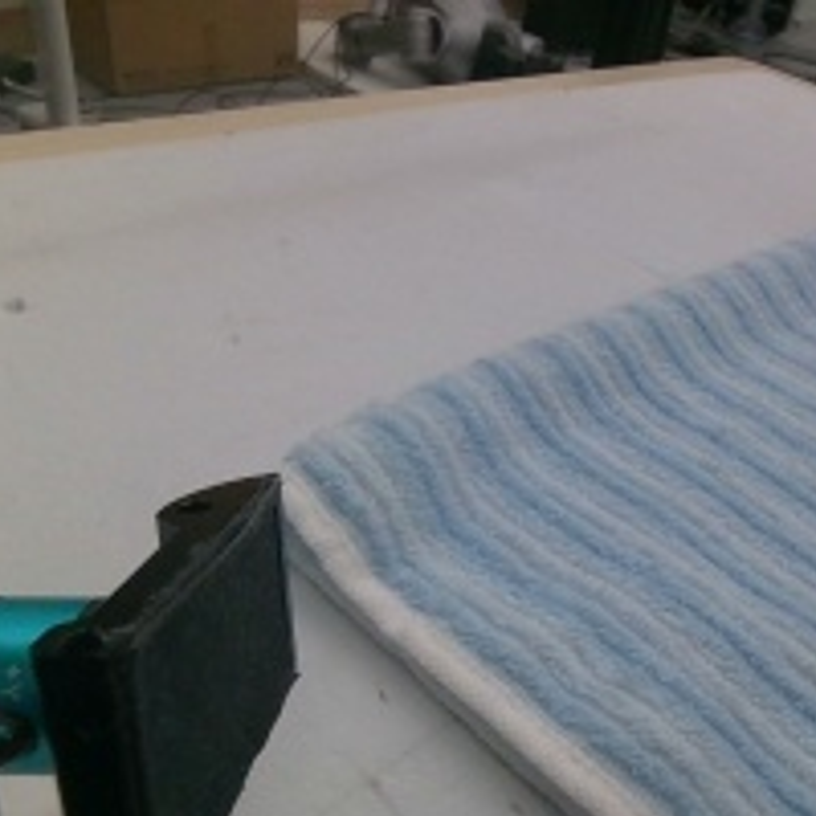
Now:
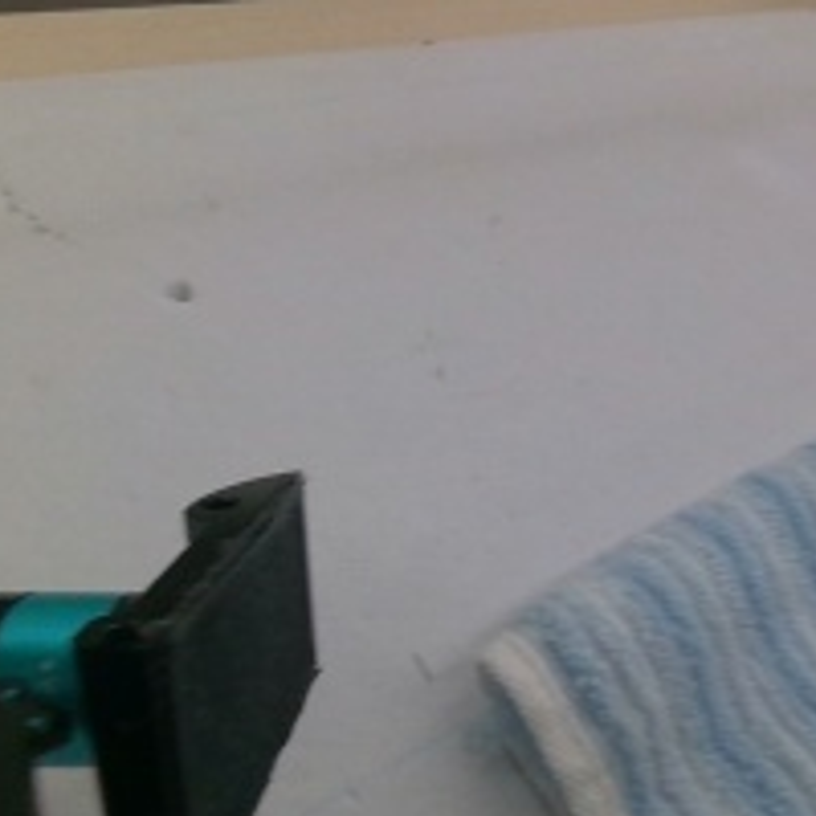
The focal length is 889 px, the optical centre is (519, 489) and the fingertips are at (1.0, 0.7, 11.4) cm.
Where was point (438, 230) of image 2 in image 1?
[237, 251]
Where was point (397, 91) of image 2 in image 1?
[203, 166]
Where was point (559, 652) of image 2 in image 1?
[311, 469]
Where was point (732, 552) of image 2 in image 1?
[452, 402]
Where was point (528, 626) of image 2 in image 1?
[291, 460]
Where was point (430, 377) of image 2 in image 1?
[228, 342]
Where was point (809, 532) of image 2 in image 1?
[521, 391]
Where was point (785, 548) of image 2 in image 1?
[499, 402]
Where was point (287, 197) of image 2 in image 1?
[108, 240]
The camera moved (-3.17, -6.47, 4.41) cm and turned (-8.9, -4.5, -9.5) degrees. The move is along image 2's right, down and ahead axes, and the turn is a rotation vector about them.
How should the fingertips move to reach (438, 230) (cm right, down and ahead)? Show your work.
Match in image 1: (237, 251)
Lens distortion: small
With the camera's turn undone = (237, 251) rotated by (8.9, 4.5, 9.5) degrees = (354, 62)
Parallax in y = 62 − 230 = -168 px
Pixels from centre = 62 − 489 = -427 px
Depth = (focal length × move down − pixels from centre × move ahead) / parallax = (889 × (-6.47) − (-427) × 4.41) / (-168) = (-5751.83 − (-1883.07)) / (-168) = -3868.76 / (-168) = 23.0 cm
Right of the camera = (x − centre x) × depth / focal length = (438 − 519) × 23.0 / 889 = -2.1 cm
Down from the camera = (y − centre y) × depth / focal length = (230 − 489) × 23.0 / 889 = -6.7 cm
From the fingertips = (right, down, depth) − fingertips = (-2.1, -6.7, 23.0) − (1.0, 0.7, 11.4) = (-3.1, -7.4, 11.6) cm
If I closed now, would that point be between the fingertips? no
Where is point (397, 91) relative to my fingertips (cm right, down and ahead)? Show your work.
Match in image 1: (203, 166)
Lens distortion: small
With the camera's turn undone = (203, 166) rotated by (8.9, 4.5, 9.5) degrees = (330, -37)
Parallax in y = -37 − 91 = -128 px
Pixels from centre = -37 − 489 = -526 px
Depth = (focal length × move down − pixels from centre × move ahead) / parallax = (889 × (-6.47) − (-526) × 4.41) / (-128) = (-5751.83 − (-2319.66)) / (-128) = -3432.17 / (-128) = 26.8 cm
Right of the camera = (x − centre x) × depth / focal length = (397 − 519) × 26.8 / 889 = -3.7 cm
Down from the camera = (y − centre y) × depth / focal length = (91 − 489) × 26.8 / 889 = -12.0 cm
From the fingertips = (right, down, depth) − fingertips = (-3.7, -12.0, 26.8) − (1.0, 0.7, 11.4) = (-4.7, -12.7, 15.4) cm
If I closed now, would that point be between the fingertips? no
